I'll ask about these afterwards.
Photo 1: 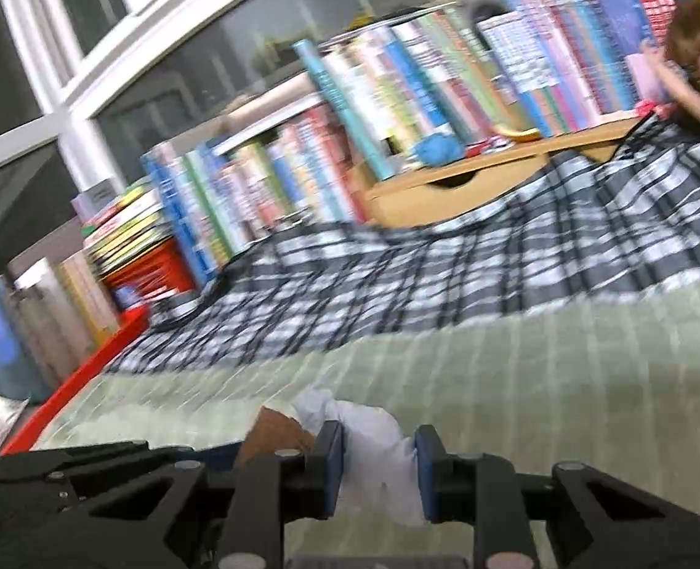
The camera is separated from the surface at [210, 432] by 40.0 cm.
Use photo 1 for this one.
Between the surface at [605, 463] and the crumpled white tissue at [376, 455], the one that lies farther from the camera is the surface at [605, 463].
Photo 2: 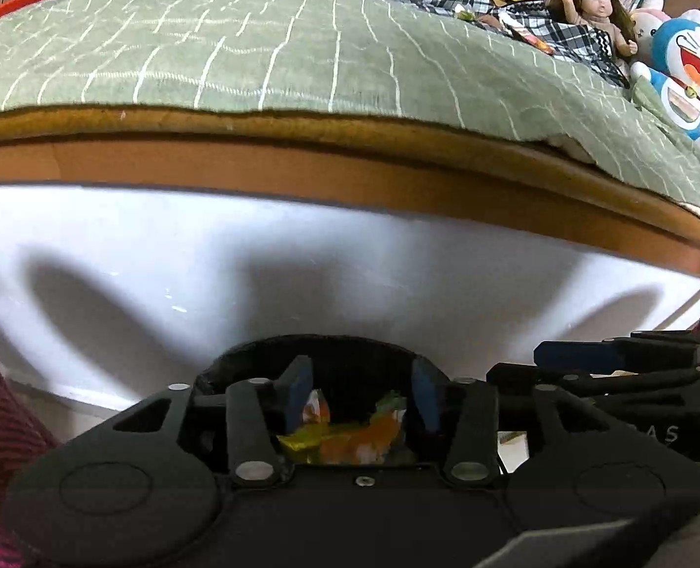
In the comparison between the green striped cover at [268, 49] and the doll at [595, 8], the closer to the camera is the green striped cover.
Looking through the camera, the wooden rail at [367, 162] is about 18.2 cm away.
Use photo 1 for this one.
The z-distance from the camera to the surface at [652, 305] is 28.6 cm.
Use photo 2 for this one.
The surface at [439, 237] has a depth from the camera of 25.6 cm.
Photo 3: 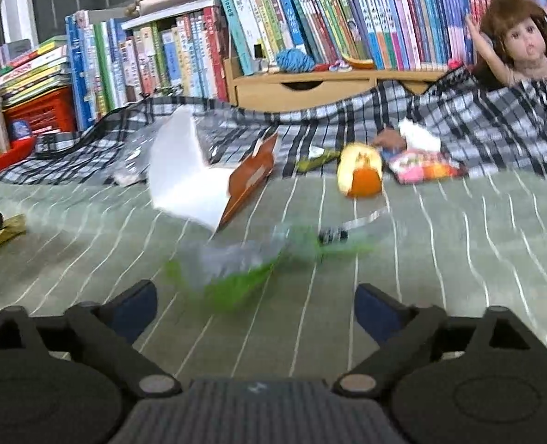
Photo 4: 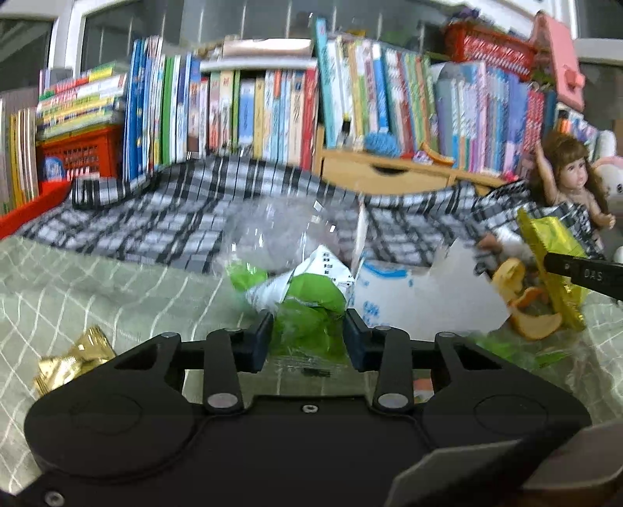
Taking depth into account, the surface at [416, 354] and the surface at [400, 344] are 0.7 cm apart.
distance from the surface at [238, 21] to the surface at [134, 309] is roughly 74.2 cm
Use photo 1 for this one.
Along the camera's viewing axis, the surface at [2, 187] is 85.1 cm out.
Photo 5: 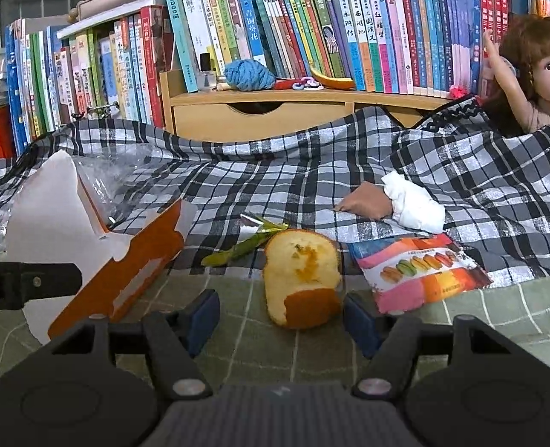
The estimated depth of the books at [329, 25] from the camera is 37.3 cm.
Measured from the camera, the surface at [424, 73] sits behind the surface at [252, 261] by 14.9 cm.
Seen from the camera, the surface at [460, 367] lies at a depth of 5.6 cm.
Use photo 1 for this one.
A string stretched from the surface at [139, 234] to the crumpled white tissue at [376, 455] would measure 77.6 cm.
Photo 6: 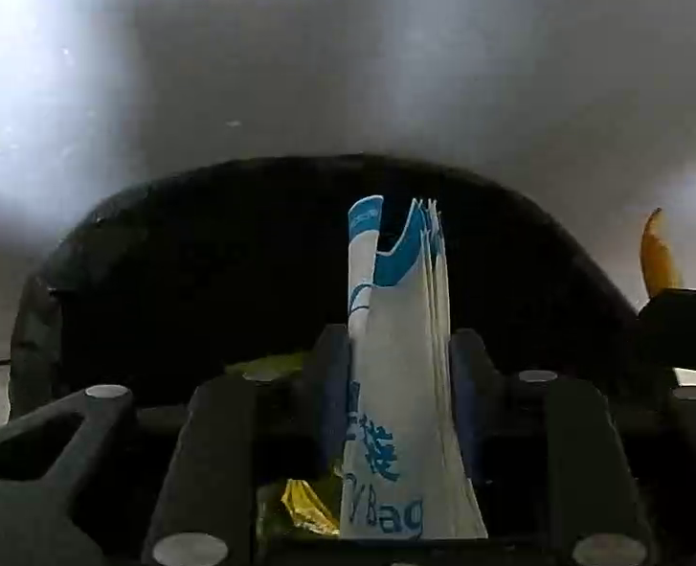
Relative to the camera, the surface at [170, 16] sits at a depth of 22.9 cm.
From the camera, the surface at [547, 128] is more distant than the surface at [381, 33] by 6.8 cm.
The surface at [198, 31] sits 23.7 cm from the camera.
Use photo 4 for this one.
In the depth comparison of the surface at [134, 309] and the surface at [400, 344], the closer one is the surface at [400, 344].
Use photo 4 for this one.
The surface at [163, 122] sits 44.3 cm from the camera.
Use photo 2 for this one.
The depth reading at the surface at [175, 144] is 16.8 cm.
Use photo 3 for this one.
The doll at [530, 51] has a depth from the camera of 32.8 cm.
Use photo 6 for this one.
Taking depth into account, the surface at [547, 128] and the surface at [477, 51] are 7.2 cm apart.
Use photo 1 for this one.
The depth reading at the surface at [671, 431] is 19.7 cm.
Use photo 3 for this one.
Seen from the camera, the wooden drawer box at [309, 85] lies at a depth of 54.9 cm.
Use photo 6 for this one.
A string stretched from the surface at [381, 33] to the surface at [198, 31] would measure 6.5 cm.
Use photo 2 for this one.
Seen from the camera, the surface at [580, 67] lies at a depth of 40.0 cm.
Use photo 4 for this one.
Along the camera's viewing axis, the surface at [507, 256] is 34.4 cm out.
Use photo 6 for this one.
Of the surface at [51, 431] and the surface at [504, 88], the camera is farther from the surface at [504, 88].
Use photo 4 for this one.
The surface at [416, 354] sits 8.7 cm from the camera.
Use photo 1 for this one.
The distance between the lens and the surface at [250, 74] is 90.0 cm.
